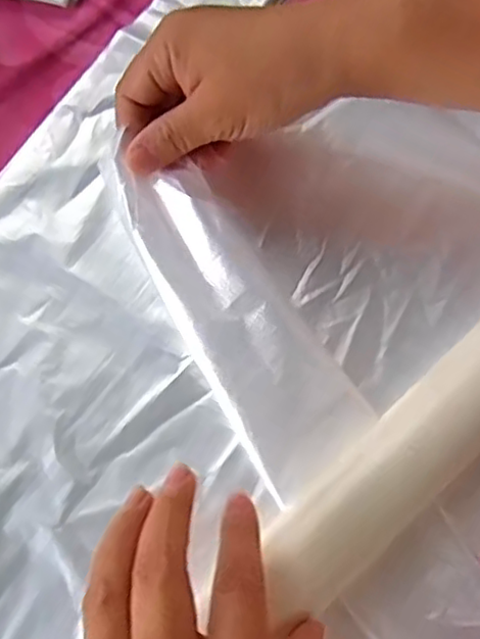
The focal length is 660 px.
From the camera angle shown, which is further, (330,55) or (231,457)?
(231,457)

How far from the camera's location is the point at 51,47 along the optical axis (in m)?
0.384

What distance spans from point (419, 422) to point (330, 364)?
0.049 m

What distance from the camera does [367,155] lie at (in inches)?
14.03

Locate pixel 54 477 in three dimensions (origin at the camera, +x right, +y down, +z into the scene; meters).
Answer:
(-0.087, 0.074, 0.308)

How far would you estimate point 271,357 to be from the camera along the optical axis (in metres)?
0.304

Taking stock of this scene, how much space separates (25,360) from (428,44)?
0.230 m

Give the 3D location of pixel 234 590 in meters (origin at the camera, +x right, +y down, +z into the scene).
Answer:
(-0.002, 0.087, 0.211)

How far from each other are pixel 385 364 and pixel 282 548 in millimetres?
105

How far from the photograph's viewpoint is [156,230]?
321 mm

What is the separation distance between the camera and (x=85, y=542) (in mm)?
300

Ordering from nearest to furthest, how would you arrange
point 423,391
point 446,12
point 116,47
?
1. point 446,12
2. point 423,391
3. point 116,47

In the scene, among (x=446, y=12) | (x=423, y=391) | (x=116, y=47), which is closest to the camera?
(x=446, y=12)

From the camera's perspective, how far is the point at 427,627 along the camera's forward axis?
0.278m

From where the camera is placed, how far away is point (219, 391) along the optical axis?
311 mm

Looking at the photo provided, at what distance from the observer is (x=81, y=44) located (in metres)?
0.385

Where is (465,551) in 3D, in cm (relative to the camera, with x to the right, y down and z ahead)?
(9.8, 10.2, 28.8)

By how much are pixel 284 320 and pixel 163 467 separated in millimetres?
89

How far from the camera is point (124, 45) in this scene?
375mm

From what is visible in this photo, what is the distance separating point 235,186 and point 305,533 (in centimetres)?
17.2

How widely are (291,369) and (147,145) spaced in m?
0.125

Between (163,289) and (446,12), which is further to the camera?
(163,289)

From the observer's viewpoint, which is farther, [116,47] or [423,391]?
[116,47]
